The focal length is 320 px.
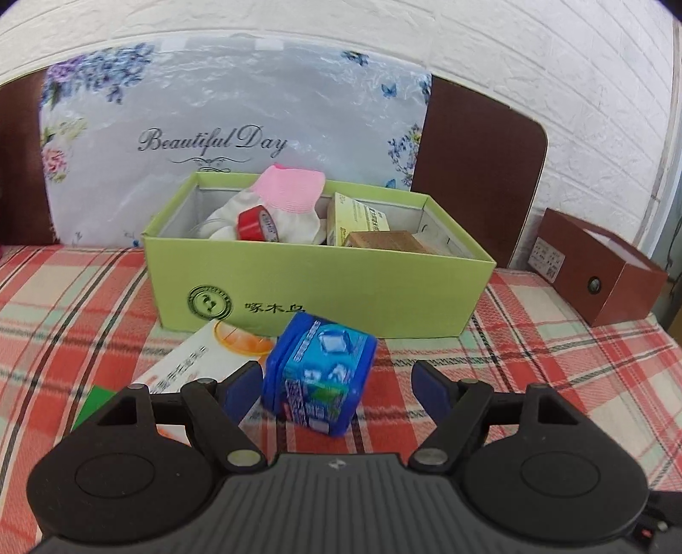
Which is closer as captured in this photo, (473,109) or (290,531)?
(290,531)

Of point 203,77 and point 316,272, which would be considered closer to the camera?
point 316,272

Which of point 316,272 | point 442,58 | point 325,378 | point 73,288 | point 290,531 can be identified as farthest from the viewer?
point 442,58

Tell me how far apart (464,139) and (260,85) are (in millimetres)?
250

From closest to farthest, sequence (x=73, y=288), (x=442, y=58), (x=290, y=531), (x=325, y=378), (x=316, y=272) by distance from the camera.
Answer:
(x=290, y=531) → (x=325, y=378) → (x=316, y=272) → (x=73, y=288) → (x=442, y=58)

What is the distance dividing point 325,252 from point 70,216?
0.363 m

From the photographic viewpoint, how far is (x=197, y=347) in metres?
0.197

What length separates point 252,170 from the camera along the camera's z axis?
1.072ft

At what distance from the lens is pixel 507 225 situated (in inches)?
16.51

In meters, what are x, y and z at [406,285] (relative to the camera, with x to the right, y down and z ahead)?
(0.054, -0.002, 0.241)

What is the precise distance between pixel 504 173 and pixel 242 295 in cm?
37.4

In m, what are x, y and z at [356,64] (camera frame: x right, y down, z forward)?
(0.022, -0.241, 0.279)

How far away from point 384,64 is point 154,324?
1.148ft

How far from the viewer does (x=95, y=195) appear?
0.298m

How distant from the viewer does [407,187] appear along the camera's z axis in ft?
1.206

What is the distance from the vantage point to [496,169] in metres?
0.370

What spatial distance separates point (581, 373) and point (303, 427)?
1.016 ft

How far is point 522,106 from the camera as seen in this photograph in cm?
34.2

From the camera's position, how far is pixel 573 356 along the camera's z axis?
0.958ft

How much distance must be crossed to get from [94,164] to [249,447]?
1.278 ft

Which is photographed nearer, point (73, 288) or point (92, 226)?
point (73, 288)

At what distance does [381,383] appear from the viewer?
9.33 inches

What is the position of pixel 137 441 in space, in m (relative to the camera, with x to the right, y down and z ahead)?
(-0.046, 0.036, 0.057)
